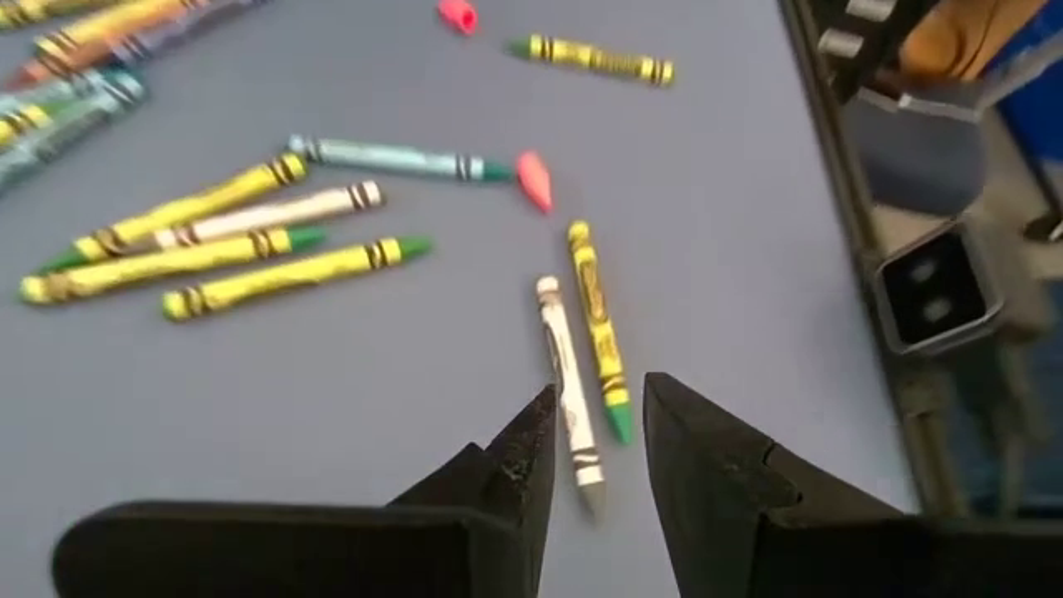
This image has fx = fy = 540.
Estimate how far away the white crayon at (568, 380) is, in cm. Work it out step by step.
Real size: about 8.8 cm
Endpoints: (546, 275), (597, 516)
Size in pixels = sqrt((597 - 546)^2 + (516 - 275)^2) = 246 px
Distance from the camera = focal length * real size / size in pixels = 540 * 8.8 / 246 = 19.3 cm
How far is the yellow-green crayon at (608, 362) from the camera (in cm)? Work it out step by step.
Real size: about 9.1 cm
Endpoints: (577, 220), (626, 443)
Size in pixels = sqrt((626 - 577)^2 + (443 - 220)^2) = 228 px
Distance from the camera = focal length * real size / size in pixels = 540 * 9.1 / 228 = 21.6 cm
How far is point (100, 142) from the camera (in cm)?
20.2
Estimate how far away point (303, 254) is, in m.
0.198
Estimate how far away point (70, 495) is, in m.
0.150
